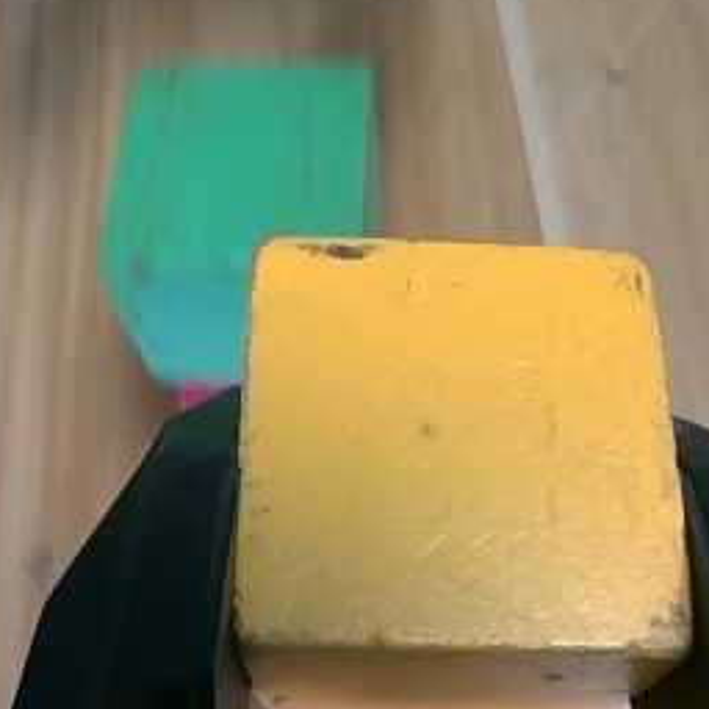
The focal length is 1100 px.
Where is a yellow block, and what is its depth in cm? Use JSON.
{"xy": [461, 472], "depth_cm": 9.1}
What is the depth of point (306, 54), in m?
0.282
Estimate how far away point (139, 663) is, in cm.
7.8
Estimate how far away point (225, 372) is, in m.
0.191
